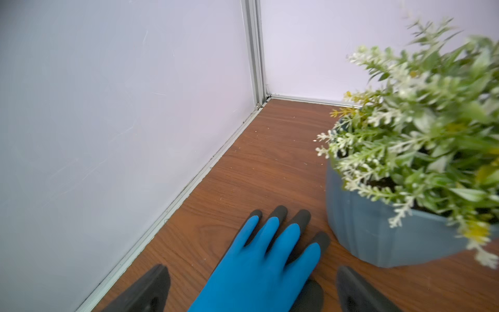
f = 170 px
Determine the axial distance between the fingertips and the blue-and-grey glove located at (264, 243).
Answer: That'd be 0.083 m.
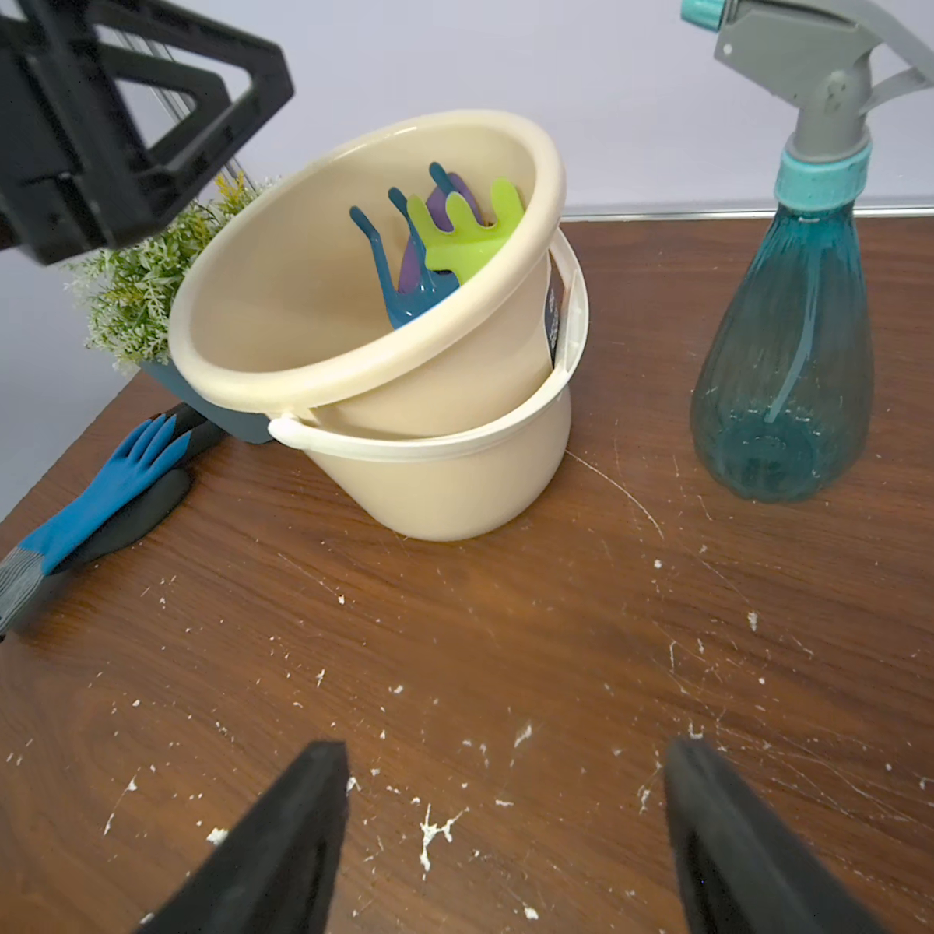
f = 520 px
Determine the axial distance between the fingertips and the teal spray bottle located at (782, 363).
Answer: That'd be 0.181 m.
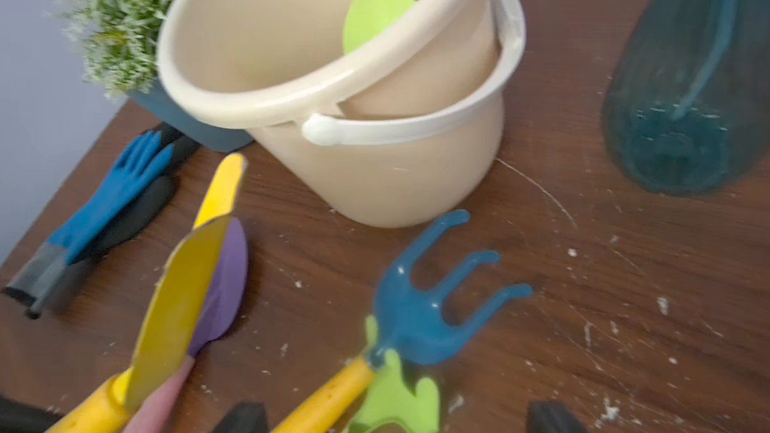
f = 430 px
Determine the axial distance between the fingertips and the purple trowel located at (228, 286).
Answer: That'd be 0.242 m.
